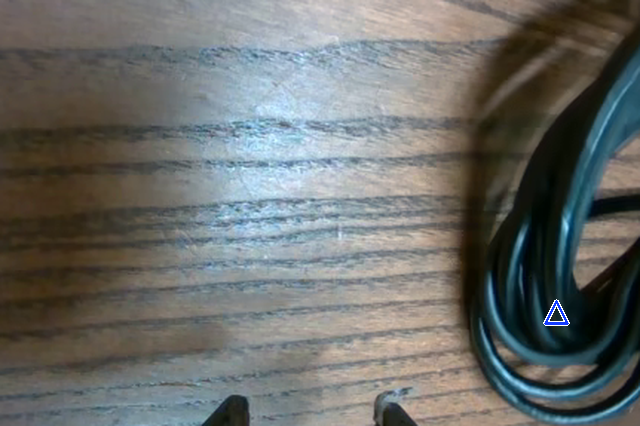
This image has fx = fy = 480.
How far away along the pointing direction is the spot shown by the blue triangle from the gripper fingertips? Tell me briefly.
Looks like 3.4 centimeters.
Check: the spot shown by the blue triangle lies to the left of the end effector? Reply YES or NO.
NO
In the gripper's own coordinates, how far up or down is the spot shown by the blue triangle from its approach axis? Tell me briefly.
0.4 centimeters up.
